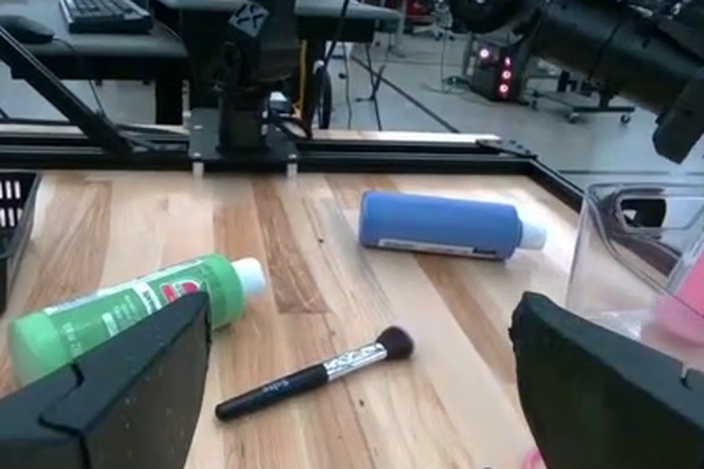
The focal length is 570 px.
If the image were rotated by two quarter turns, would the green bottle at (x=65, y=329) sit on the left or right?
right
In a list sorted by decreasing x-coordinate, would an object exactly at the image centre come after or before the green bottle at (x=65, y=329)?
before
